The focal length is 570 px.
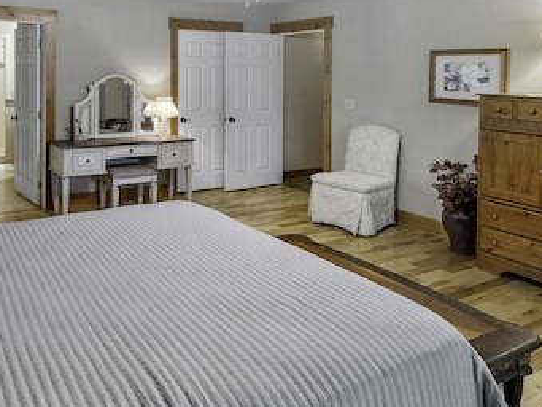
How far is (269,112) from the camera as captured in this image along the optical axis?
7.14m

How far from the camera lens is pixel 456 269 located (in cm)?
455

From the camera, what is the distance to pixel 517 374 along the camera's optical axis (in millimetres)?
2145

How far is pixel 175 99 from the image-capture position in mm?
6379

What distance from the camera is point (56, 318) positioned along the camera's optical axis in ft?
5.01

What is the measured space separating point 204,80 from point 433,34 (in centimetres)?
258

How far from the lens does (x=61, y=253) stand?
2.10m

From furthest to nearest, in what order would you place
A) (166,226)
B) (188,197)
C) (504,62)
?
(188,197)
(504,62)
(166,226)

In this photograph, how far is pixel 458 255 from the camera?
4.90 metres

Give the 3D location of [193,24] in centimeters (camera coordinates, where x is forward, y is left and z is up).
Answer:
(637, 90, 206)

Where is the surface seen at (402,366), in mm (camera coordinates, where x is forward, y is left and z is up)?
(1522, -323, -410)

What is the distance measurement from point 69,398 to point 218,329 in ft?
1.58

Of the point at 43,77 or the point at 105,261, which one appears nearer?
the point at 105,261

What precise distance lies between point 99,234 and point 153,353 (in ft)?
3.61

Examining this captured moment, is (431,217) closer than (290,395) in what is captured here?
No

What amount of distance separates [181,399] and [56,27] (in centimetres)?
514

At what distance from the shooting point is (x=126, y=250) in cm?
216

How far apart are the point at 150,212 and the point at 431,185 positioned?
3442 mm

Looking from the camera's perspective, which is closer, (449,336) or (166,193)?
(449,336)

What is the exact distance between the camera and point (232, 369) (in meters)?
1.34

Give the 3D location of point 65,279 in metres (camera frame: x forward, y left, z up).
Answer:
(1.84, 0.69, -0.26)

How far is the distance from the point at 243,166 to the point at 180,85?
4.27 feet

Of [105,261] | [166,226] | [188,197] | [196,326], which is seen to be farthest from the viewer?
[188,197]
